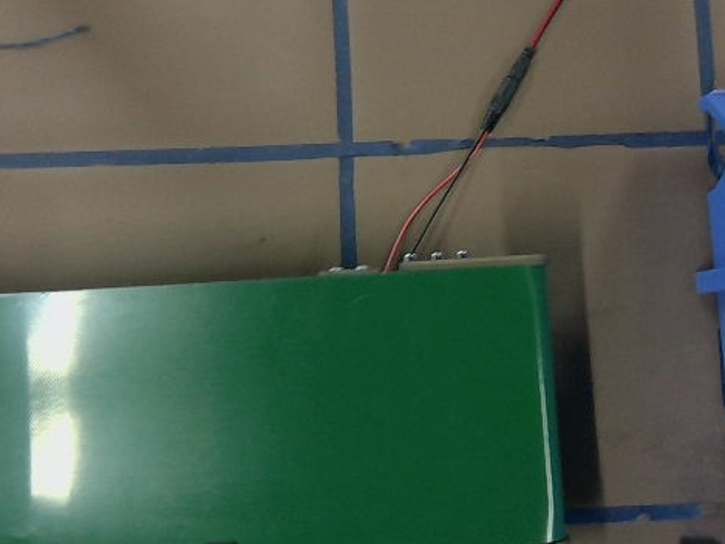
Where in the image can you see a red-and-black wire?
(444,190)

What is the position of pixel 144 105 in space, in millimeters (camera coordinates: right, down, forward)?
(-140, -107, 475)

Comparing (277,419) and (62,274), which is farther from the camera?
(62,274)

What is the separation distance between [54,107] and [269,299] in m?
0.21

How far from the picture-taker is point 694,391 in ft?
1.46

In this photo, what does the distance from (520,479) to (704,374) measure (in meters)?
0.16

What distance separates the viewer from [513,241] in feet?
1.50

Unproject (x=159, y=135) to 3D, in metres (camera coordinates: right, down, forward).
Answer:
(-0.130, -0.088, 0.473)

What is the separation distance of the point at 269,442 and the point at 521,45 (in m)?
0.30

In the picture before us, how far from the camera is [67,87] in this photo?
478 millimetres

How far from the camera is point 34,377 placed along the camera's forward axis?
1.282 ft

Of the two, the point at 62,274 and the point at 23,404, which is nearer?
the point at 23,404

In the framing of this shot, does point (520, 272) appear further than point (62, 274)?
No

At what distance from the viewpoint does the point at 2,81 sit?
1.576 ft

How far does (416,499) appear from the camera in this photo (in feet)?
1.24

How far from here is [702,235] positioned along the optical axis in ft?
1.49

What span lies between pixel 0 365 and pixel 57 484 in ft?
0.23

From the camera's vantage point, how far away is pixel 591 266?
454 millimetres
